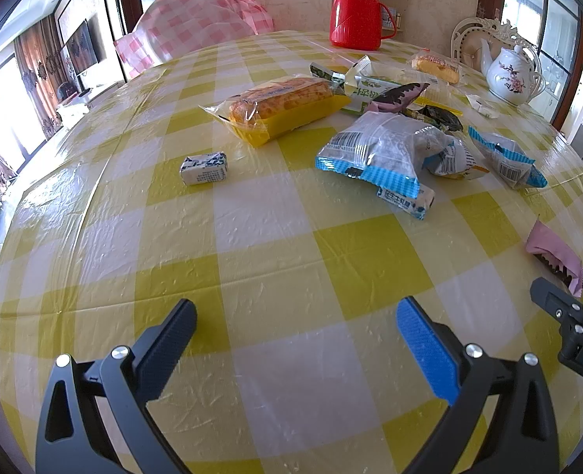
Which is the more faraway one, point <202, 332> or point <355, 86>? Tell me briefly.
Point <355, 86> is further away.

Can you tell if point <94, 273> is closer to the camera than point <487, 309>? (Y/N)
N.

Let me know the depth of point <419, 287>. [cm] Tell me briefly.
I'd estimate 11.9 cm.

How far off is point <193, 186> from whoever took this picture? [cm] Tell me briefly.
Looks like 17.0 cm.

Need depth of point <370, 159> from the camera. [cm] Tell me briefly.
Point <370, 159> sits about 12.9 cm away.

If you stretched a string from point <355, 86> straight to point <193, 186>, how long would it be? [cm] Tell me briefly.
Approximately 19.3 cm.

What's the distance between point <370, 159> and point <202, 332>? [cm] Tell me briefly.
About 13.2 cm apart.

